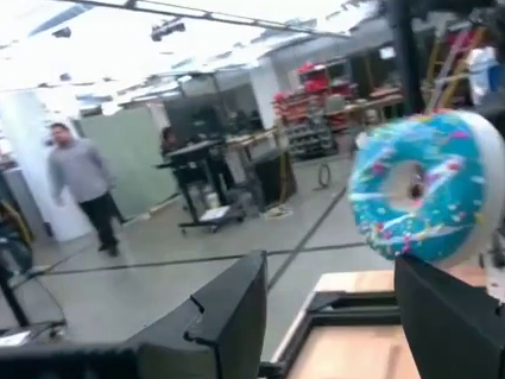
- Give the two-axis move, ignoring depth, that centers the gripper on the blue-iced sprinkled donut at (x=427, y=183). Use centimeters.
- right 2.3 cm, up 2.5 cm
